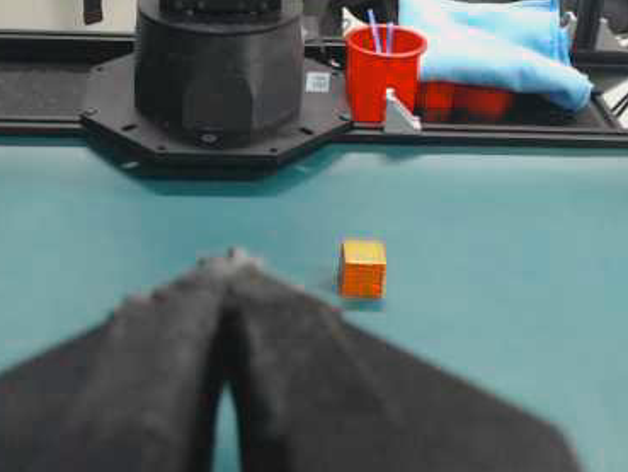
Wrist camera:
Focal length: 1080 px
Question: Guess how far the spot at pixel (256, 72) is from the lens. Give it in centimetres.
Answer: 71.0cm

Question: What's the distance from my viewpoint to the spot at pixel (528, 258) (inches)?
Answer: 26.7in

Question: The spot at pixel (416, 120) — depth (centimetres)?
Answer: 79.6cm

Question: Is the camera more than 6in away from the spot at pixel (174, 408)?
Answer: no

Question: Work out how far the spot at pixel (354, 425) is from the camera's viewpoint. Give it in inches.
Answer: 2.9in

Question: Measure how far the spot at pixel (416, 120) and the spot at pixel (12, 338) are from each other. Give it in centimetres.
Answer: 36.3cm

